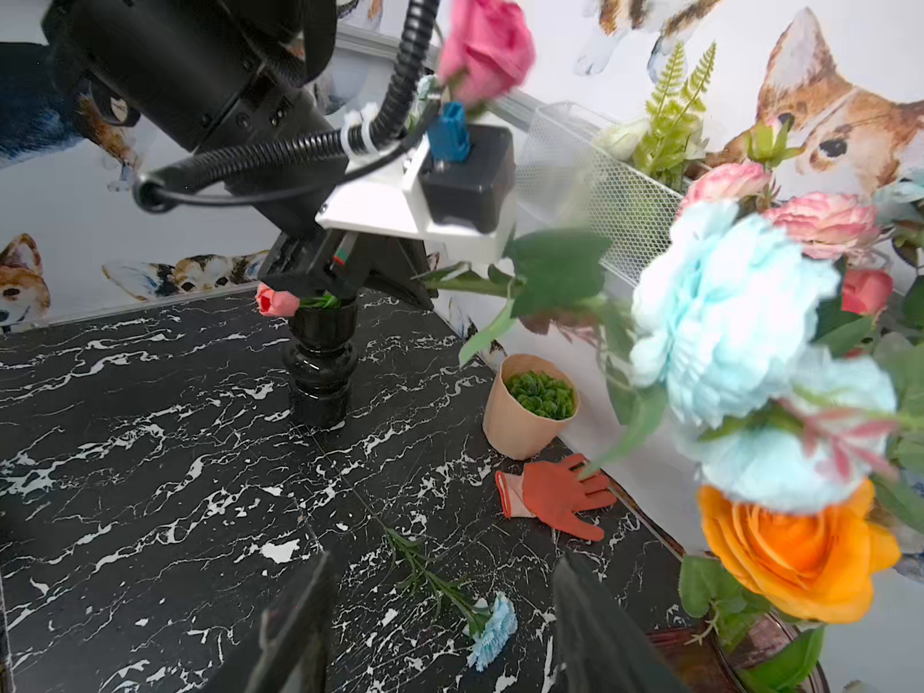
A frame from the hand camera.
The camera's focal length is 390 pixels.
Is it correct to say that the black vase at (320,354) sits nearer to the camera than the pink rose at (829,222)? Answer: no
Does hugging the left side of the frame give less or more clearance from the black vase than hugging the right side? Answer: less
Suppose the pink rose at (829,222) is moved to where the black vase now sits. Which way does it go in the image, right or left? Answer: left
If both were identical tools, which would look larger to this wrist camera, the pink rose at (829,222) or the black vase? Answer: the pink rose
